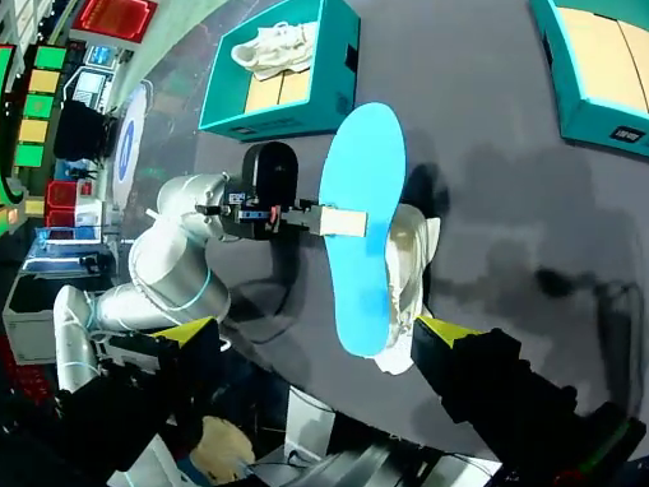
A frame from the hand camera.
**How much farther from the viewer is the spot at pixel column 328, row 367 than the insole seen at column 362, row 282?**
roughly 30.2 centimeters

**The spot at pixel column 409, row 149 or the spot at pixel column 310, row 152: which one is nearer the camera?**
the spot at pixel column 409, row 149

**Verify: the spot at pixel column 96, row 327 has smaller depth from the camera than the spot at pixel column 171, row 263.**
no

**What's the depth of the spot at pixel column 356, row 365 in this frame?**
roughly 51.7 centimeters

